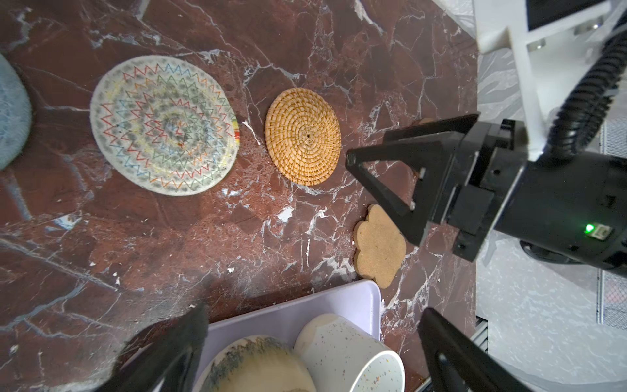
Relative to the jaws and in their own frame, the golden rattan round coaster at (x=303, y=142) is 0.7 cm to the left, 2.3 cm up and 19.8 cm forward.
